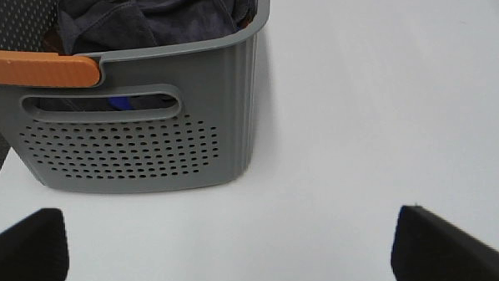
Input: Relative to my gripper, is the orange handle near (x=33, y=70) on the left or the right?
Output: left
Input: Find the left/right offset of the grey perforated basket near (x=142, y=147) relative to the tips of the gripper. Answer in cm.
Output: left: 7.5 centimeters
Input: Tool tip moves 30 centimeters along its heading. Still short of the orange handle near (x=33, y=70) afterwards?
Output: no
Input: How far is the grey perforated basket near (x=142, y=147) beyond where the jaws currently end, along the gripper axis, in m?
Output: about 0.230 meters
